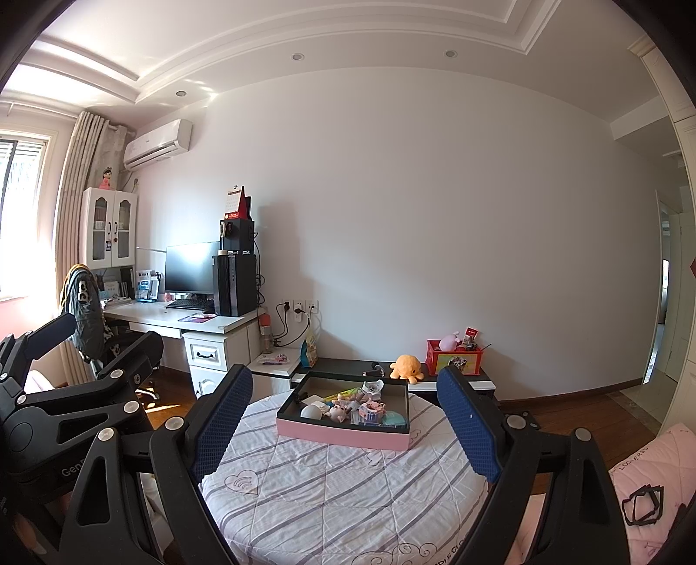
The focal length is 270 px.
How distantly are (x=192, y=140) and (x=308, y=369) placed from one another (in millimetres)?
2107

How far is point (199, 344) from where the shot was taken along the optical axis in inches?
51.85

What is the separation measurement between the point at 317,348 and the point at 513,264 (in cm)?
147.4

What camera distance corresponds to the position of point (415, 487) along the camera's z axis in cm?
36.7

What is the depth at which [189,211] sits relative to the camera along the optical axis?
1.82 meters

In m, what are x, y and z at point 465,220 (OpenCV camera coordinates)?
(0.798, -0.505, 1.567)

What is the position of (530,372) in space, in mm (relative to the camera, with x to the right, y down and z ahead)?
(1418, 564, 1610)

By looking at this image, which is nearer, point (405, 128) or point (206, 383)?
point (206, 383)

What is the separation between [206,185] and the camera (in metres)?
1.78

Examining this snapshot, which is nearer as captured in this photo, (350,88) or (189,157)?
(350,88)

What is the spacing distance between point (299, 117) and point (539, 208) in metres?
1.86

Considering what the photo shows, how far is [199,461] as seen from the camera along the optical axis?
6.4 centimetres

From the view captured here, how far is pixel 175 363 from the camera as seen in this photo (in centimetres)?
207.5

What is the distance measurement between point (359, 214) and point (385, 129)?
25.58 inches

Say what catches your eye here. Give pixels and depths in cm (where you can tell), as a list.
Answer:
- white desk (183,320): 140.1 cm
- round worktop (348,491): 36.7 cm
- monitor (192,267): 169.0 cm
- shallow pink box (344,424): 49.9 cm
- red box (455,361)
- low dark cabinet (348,365): 167.6 cm

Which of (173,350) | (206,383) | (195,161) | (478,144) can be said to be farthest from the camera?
(173,350)

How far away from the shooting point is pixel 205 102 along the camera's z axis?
5.550 ft

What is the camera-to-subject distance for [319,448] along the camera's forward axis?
48.9cm
